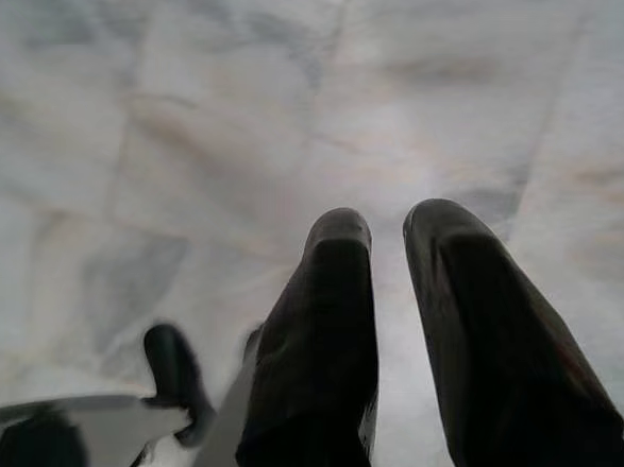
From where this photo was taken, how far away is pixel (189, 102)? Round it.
About 65 centimetres.
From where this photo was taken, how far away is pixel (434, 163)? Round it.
About 62 centimetres.
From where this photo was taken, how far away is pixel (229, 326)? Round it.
About 66 centimetres.
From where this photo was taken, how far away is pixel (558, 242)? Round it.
About 60 centimetres.
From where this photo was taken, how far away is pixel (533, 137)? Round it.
About 60 centimetres.
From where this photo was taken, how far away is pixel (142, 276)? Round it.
About 67 centimetres.
